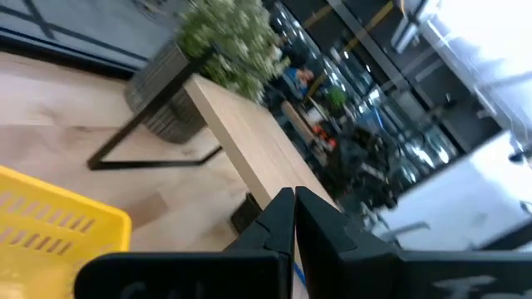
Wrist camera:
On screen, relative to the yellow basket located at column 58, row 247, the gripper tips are higher.
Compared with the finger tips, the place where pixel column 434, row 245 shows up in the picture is lower.
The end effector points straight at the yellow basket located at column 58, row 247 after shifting 168mm left and 81mm down.
